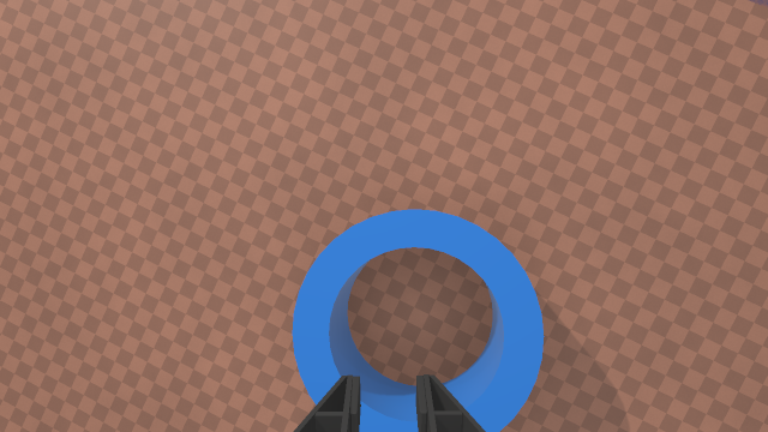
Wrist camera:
- Side of pixel x=99, y=145 with respect to the end effector: left or right?
- Left
- Do we move right or left to line up with pixel x=540, y=12?
- Right
- What three-part shift, in the hand's frame, reaches the roll of tape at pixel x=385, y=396?
- Left: 0.001 metres, down: 0.064 metres, forward: 0.084 metres
- Horizontal and vertical move so the jaws point at pixel x=377, y=211?
- Left: 0.005 metres, up: 0.012 metres
- Gripper-frame vertical error to pixel x=99, y=145?
- Up: 0.042 metres
- What's the distance from my viewpoint to pixel x=540, y=12?
- 0.272 metres
